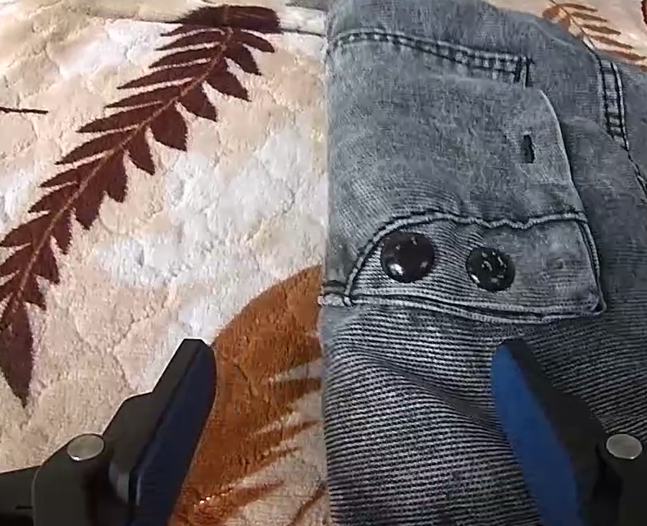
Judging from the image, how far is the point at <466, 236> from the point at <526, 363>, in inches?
Around 2.0 in.

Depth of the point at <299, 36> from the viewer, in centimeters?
Around 25.0 cm.

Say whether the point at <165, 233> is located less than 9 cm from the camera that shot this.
Nope.

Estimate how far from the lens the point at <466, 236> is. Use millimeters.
Around 141 mm.

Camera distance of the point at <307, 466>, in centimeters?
Around 15.0 cm.

